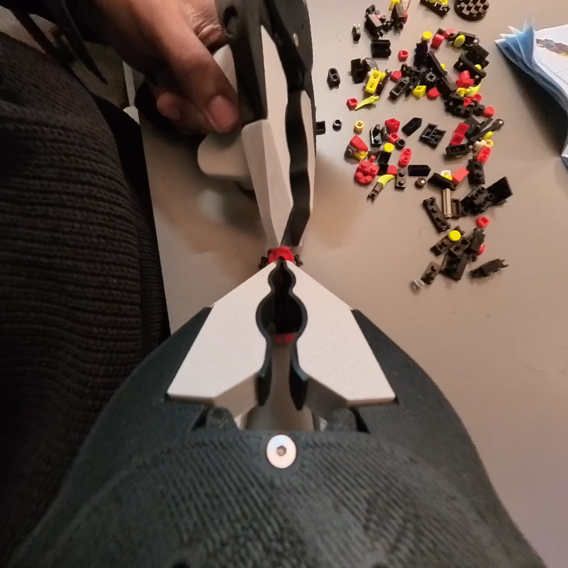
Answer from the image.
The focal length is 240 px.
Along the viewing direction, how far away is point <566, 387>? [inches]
6.8 in

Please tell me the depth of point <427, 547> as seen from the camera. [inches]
1.5 in

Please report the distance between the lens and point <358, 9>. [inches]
9.1 in

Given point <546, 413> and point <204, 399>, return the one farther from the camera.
point <546, 413>

